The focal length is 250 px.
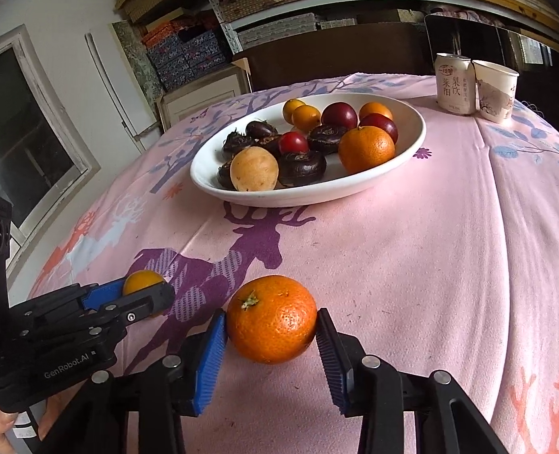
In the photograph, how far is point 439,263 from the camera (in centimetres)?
13.1

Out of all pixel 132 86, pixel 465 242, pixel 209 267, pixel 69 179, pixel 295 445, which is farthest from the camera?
pixel 132 86

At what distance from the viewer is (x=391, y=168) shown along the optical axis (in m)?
0.158

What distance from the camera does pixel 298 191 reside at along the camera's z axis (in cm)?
16.0

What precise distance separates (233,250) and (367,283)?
10.6 cm

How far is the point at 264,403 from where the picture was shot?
0.103 meters

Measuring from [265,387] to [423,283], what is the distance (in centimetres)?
10.7

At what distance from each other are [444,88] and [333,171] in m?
0.247

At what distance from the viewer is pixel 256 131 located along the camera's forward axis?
0.280 m

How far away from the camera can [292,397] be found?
102mm

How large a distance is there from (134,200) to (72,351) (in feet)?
1.042

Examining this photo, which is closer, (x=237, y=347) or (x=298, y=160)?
(x=237, y=347)

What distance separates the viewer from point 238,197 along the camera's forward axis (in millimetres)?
180

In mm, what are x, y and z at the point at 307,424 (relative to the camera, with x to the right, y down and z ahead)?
(14, 92, 89)

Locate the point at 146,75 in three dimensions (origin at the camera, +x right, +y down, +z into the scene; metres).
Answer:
(-0.832, -1.007, 1.213)

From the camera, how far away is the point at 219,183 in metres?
0.248

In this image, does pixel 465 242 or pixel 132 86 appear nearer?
pixel 465 242

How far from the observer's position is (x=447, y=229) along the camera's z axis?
146 millimetres

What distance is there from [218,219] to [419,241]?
0.173m

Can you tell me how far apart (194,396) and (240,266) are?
0.125m

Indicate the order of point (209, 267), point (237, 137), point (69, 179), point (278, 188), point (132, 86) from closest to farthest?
point (209, 267)
point (278, 188)
point (237, 137)
point (69, 179)
point (132, 86)

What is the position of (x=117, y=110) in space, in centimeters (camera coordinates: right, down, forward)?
(-92.4, -70.7, 110.8)

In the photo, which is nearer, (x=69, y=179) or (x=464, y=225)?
(x=464, y=225)
